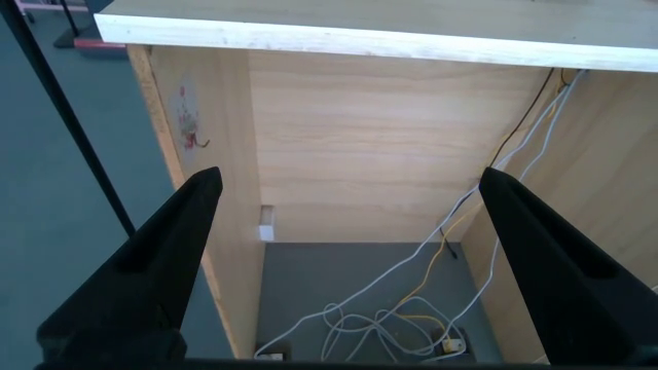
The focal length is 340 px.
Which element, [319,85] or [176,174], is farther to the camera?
[319,85]

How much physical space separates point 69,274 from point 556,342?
1.40 m

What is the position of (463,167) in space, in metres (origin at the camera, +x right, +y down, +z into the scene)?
(0.383, -0.087, 1.007)

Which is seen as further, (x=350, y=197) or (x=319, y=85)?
(x=350, y=197)

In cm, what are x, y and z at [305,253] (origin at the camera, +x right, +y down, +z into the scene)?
(-8.5, 19.2, 117.6)

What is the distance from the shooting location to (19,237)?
47.04 inches

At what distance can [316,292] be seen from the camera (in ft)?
3.61

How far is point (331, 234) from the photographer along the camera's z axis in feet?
3.88

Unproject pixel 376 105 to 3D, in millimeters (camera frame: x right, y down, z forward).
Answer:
(109, -218, 824)

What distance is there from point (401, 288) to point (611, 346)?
1.11 m

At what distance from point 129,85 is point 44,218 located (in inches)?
32.59

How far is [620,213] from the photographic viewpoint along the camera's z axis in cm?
69.6

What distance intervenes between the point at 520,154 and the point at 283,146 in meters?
0.65

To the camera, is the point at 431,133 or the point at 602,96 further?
the point at 431,133

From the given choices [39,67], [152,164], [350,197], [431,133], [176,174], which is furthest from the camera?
[152,164]

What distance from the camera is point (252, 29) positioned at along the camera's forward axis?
21.4cm

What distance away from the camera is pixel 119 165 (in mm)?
1448

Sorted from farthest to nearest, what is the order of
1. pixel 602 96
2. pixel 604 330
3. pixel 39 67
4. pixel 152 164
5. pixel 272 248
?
pixel 152 164
pixel 272 248
pixel 602 96
pixel 39 67
pixel 604 330

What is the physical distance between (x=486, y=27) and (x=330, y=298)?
3.172 ft

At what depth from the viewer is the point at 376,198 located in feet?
3.51

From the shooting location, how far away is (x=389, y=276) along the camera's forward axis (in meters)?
1.16

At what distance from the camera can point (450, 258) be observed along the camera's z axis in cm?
122.2

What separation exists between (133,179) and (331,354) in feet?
3.45
